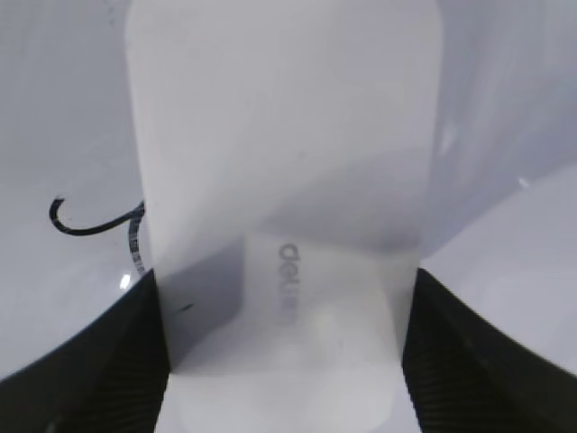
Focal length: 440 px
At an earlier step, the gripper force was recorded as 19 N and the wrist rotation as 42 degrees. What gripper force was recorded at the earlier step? The recorded gripper force was 19 N.
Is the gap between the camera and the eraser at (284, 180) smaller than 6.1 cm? No
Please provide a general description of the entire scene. A pale, rounded rectangular object with lettering on it occupies the centre of the view, between two dark gripper fingers. Behind it is a smooth, light-coloured surface with soft reflections and shadows. A dark curved line is visible on that surface to the left.
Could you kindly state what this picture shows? The picture shows a whitish block with rounded corners between dark gripper fingers, in front of a light surface bearing a black curved mark.
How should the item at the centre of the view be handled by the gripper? It should be held evenly by its two opposite sides with a steady, moderate grip.
